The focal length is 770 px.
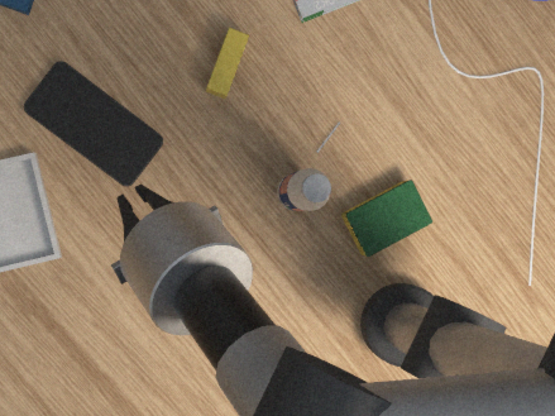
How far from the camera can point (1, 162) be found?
2.928 feet

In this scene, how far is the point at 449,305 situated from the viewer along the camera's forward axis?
2.507 feet

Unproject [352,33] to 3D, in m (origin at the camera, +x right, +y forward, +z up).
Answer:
(0.091, 0.966, 0.214)

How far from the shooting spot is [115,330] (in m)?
0.923

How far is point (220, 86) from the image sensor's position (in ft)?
2.998

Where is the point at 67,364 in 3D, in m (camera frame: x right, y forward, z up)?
(-0.253, 0.915, -0.189)

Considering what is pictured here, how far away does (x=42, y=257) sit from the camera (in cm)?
89.7

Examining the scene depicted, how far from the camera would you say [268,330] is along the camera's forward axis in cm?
49.2

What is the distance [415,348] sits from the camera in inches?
30.54

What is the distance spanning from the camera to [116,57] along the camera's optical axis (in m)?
0.927

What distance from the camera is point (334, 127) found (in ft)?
3.148
